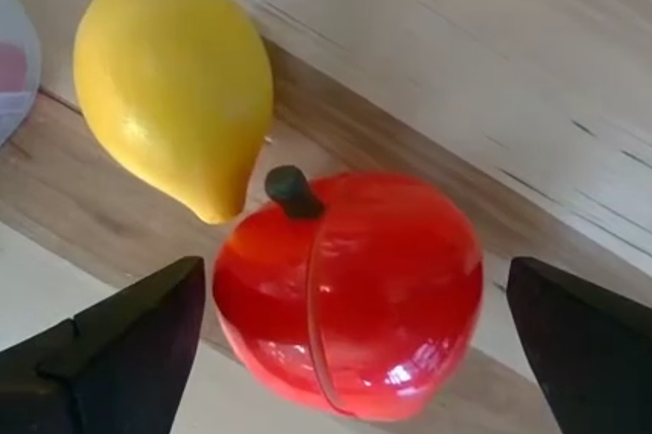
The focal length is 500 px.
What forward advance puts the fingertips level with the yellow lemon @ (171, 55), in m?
0.006
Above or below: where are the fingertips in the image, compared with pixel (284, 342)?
Above.
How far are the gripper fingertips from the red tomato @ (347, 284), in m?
0.018
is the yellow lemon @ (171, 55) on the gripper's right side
Nope.
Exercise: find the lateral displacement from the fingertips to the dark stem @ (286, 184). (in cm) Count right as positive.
-1.7
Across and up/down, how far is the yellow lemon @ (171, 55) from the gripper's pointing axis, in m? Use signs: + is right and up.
-0.040, 0.048
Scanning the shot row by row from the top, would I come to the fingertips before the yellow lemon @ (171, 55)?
Nope.
